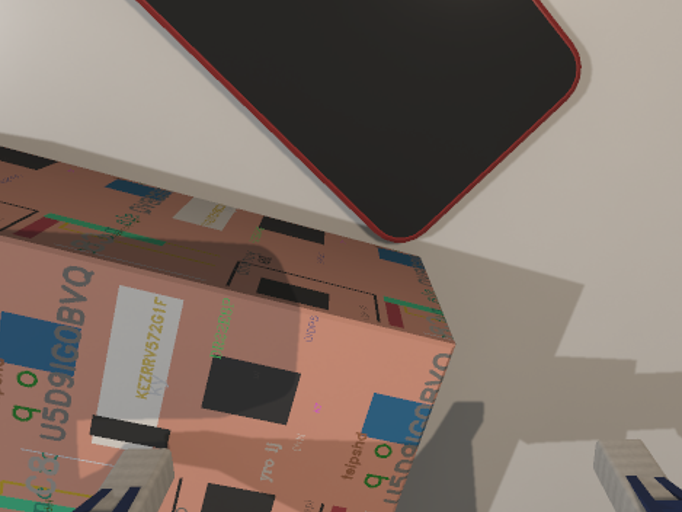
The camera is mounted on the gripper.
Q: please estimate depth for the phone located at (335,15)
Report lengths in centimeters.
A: 15.2 cm.
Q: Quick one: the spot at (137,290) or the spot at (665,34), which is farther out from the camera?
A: The spot at (665,34).
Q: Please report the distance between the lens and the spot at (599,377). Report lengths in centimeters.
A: 19.5 cm.
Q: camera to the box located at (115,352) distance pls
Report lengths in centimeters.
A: 12.4 cm.
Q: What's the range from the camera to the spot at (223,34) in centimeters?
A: 15.4 cm.
